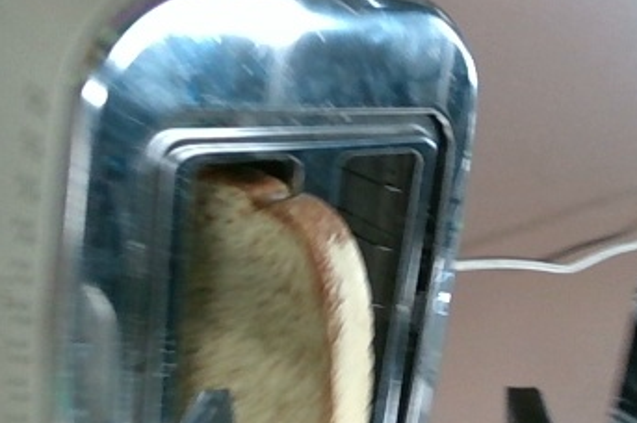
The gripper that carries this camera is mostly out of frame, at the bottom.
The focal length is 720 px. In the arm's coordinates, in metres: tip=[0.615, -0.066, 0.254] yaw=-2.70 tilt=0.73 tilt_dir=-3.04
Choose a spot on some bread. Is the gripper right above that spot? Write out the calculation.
Bread: pixel (277, 295)
Spot straight below the gripper: (222, 296)
Gap right in the image ~ 0.010 m
Gap up in the image ~ 0.003 m
Image right, in the arm's axes = (cos(yaw), sin(yaw)) = (cos(-2.70), sin(-2.70)) = (-0.904, -0.427)
Image up, in the arm's axes = (-sin(yaw), cos(yaw)) = (0.427, -0.904)
Move = gap right * image right + gap up * image up = 0.010 * (-0.904, -0.427) + 0.003 * (0.427, -0.904) = (-0.008, -0.007) m
New position = tip + move = (0.615, -0.066) + (-0.008, -0.007) = (0.607, -0.073) m
Distance to move = sqrt((-0.008)**2 + (-0.007)**2) = 0.011 m
Lined up (within 0.02 m)? 0.011 < 0.02, so yes
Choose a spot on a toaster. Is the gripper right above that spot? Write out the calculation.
Toaster: pixel (112, 73)
Spot straight below the gripper: (222, 296)
Gap right in the image ~ -0.021 m
Gap up in the image ~ 0.072 m
Image right, in the arm's axes = (cos(yaw), sin(yaw)) = (cos(-2.70), sin(-2.70)) = (-0.904, -0.427)
Image up, in the arm's axes = (-sin(yaw), cos(yaw)) = (0.427, -0.904)
Move = gap right * image right + gap up * image up = -0.021 * (-0.904, -0.427) + 0.072 * (0.427, -0.904) = (0.050, -0.056) m
New position = tip + move = (0.615, -0.066) + (0.050, -0.056) = (0.665, -0.122) m
Distance to move = sqrt(0.050**2 + (-0.056)**2) = 0.075 m
Lined up (within 0.02 m)? 0.075 >= 0.02, so no
